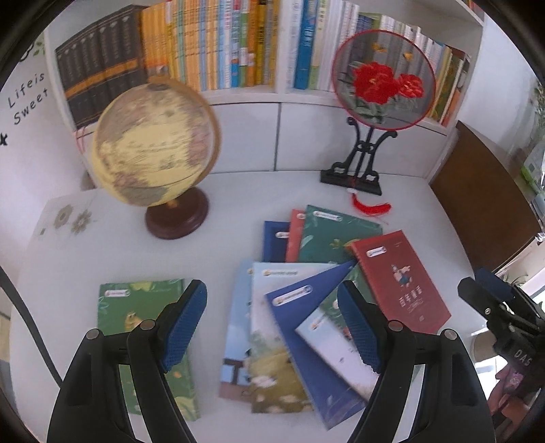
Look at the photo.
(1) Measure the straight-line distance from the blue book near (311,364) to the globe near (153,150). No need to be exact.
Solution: ~33 cm
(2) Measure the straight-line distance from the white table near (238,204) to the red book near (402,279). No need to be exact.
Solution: ~35 cm
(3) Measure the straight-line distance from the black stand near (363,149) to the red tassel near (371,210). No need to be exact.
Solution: ~13 cm
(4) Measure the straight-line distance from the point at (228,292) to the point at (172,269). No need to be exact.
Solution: ~11 cm
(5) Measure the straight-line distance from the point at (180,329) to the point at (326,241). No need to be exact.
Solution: ~32 cm
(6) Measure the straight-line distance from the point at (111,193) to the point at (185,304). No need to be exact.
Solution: ~24 cm
